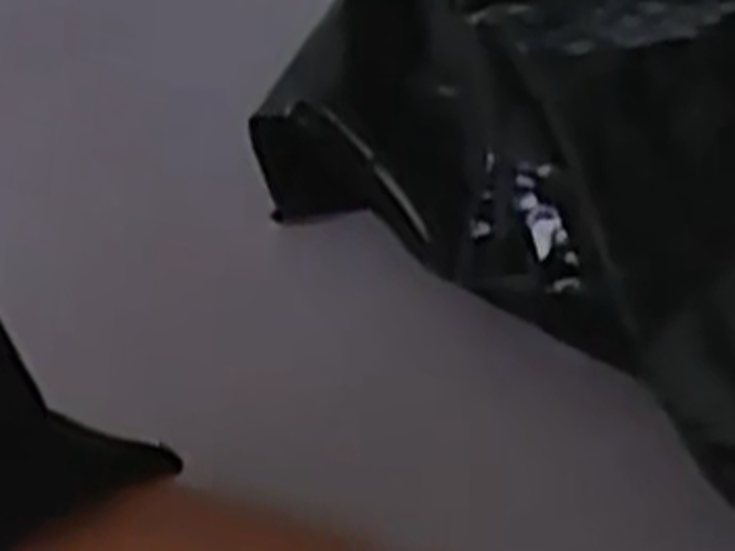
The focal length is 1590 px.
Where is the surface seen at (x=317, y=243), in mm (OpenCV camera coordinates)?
(-13, -9, 441)

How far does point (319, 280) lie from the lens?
0.45 metres

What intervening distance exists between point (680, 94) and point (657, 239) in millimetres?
36

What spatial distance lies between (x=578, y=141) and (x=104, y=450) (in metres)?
0.16

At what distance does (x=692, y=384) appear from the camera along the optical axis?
0.32m

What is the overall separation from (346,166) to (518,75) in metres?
0.06

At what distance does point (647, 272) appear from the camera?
0.34 meters

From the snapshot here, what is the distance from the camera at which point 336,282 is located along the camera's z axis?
0.45 metres

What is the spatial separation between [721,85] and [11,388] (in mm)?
185

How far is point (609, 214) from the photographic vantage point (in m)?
0.35

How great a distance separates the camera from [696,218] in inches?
13.50

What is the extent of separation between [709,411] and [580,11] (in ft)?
0.41

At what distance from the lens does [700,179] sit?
1.139 ft

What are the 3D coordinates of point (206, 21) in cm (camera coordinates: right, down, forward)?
(-8.6, -13.6, 87.2)

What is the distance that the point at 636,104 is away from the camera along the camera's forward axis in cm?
36.2

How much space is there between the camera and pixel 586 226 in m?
0.36

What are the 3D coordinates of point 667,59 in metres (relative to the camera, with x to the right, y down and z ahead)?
(0.069, -0.049, 0.362)

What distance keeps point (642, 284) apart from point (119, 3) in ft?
1.91

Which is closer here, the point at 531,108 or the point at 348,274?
the point at 531,108
